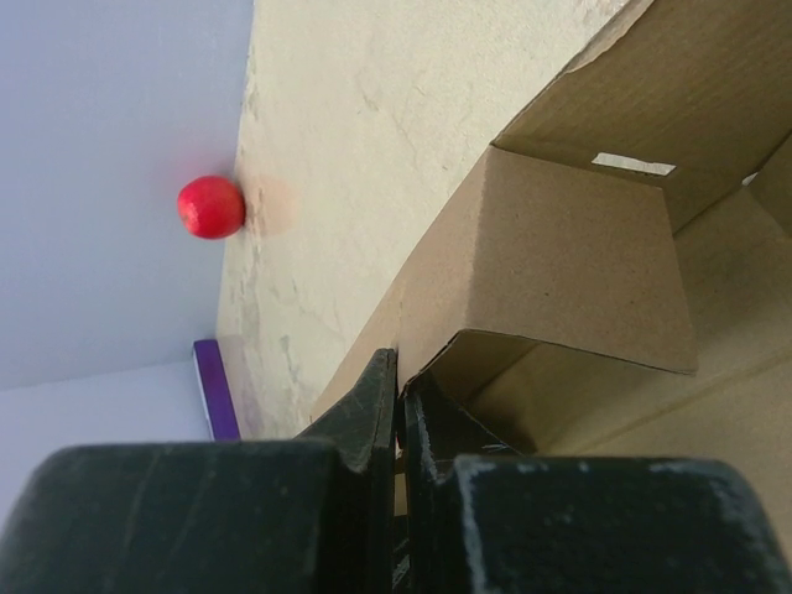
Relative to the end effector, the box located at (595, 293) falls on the right.
